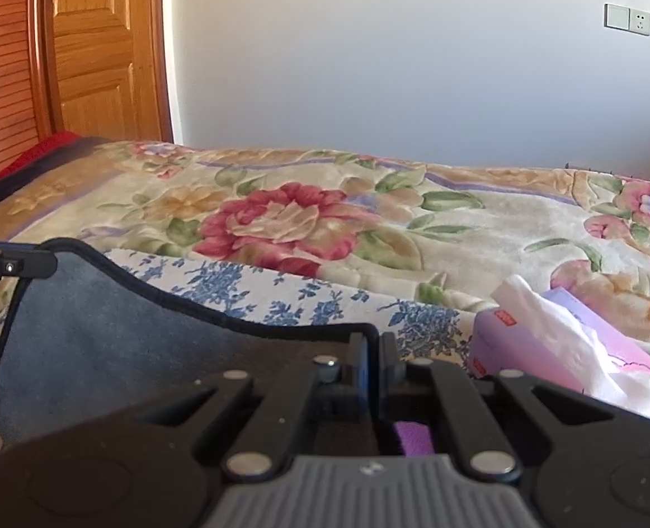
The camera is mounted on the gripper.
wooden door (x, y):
(103, 7)
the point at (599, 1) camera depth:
937 millimetres
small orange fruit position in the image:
not in frame
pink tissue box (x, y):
(584, 354)
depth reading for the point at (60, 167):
780 millimetres
